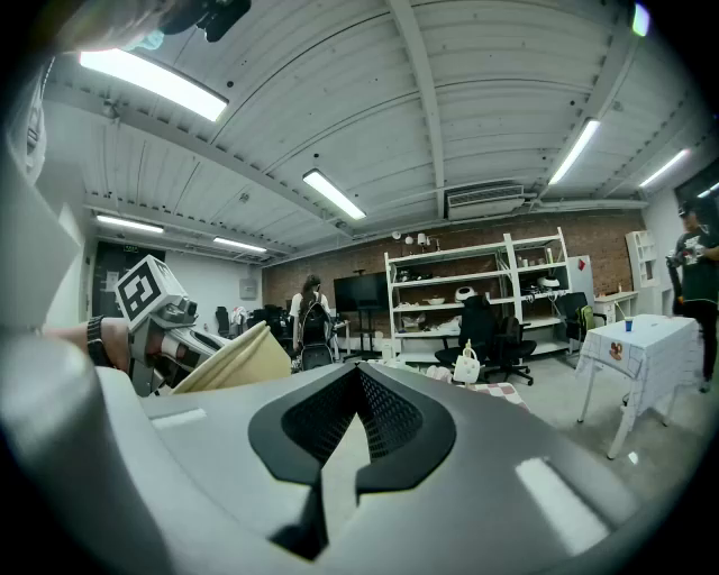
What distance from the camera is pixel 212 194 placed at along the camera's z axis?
1.899 metres

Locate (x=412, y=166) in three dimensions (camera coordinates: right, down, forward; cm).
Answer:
(67.7, -149.5, 188.8)

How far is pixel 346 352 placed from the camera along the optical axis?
3.655 meters

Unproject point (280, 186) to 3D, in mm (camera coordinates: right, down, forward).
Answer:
(-1087, -1305, 2009)

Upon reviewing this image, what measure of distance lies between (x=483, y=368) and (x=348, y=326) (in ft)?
8.604

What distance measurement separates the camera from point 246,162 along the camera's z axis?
59.33 inches

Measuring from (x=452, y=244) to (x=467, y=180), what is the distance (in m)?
1.181

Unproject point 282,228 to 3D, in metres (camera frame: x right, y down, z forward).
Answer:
(-1.697, -1.187, 3.432)

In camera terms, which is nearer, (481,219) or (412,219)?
(481,219)

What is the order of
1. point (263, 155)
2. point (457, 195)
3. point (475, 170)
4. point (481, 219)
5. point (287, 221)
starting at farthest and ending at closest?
point (287, 221) > point (481, 219) > point (457, 195) > point (475, 170) > point (263, 155)

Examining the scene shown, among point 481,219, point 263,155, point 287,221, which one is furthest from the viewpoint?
point 287,221

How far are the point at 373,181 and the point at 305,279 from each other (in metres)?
3.138

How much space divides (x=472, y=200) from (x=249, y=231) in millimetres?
4375

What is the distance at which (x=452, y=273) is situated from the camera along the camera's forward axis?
2.881 meters

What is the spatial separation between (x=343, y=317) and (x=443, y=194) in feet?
9.985

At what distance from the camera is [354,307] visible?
10.832 feet

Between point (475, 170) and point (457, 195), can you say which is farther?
point (457, 195)

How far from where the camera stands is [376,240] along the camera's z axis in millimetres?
3631

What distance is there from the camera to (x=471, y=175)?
197.5cm

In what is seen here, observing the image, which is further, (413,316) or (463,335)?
(413,316)

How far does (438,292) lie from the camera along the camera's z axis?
9.617 feet

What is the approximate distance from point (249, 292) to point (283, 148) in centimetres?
495.3

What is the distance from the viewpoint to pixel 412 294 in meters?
3.133
